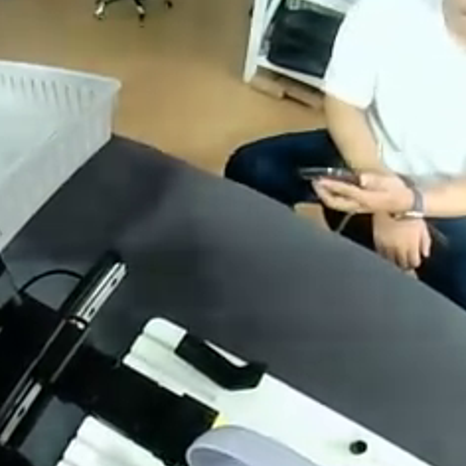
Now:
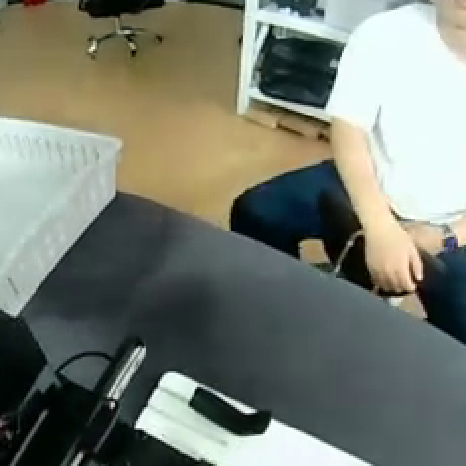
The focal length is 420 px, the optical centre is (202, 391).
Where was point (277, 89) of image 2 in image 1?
[284, 59]
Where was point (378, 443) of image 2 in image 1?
[377, 409]
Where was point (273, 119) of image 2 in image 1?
[279, 88]
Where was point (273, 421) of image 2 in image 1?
[267, 376]
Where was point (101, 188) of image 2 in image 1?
[96, 129]
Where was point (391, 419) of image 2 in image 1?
[393, 383]
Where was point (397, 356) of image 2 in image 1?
[401, 318]
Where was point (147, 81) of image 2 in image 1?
[152, 45]
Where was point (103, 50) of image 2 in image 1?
[111, 12]
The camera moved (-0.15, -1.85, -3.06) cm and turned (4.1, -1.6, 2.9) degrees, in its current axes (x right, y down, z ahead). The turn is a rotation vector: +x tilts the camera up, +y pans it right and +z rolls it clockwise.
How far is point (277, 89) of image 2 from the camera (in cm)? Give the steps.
Match in image 1: (284, 59)
Lens distortion: too large to triangulate
Depth by eye ≈ 152.8 cm
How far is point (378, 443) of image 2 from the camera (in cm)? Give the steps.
Match in image 1: (377, 409)
Lens distortion: too large to triangulate
Depth by eye ≈ 36.8 cm
